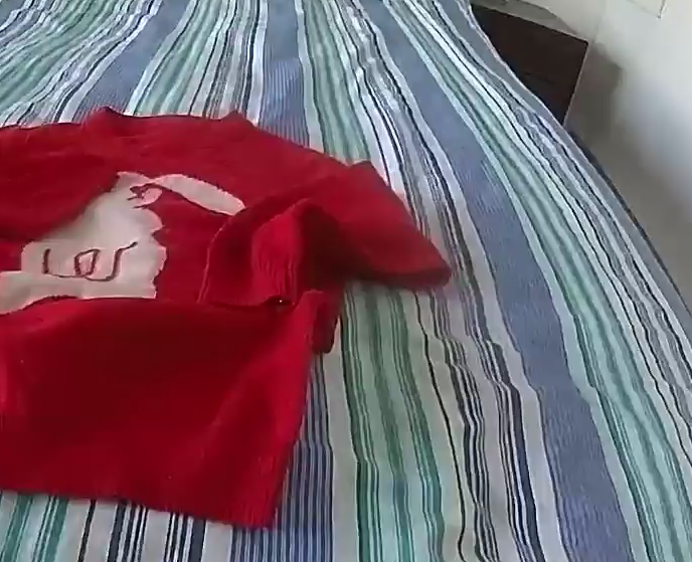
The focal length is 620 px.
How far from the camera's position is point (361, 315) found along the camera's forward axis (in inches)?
17.73

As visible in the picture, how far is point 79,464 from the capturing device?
0.30 metres

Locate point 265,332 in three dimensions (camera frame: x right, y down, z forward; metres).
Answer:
(-0.051, 0.033, 0.392)

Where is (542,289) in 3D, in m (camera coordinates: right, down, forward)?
(0.167, 0.001, 0.511)

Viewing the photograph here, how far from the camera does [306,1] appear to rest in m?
1.16

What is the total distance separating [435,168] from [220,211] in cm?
23.8

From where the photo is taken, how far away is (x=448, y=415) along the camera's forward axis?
391 mm

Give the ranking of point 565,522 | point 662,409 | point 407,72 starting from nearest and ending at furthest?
1. point 565,522
2. point 662,409
3. point 407,72

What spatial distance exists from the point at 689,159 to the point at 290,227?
1.37m

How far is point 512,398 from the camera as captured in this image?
412 mm

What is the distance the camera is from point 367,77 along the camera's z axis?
0.82 metres

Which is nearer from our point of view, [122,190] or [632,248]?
[122,190]

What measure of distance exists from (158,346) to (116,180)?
21.8 cm

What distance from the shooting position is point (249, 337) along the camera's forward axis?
1.268ft

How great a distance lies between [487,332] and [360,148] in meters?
0.26

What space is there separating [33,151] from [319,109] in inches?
12.79

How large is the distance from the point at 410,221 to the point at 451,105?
0.34m

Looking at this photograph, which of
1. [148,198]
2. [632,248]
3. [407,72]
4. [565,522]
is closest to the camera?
[565,522]

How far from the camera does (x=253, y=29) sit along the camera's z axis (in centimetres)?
96.6

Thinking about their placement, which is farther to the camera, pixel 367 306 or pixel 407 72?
pixel 407 72

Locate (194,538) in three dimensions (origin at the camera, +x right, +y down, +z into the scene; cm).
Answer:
(-7.6, 13.3, 29.7)

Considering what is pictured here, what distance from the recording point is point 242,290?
16.69 inches

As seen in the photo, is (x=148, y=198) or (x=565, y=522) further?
(x=148, y=198)
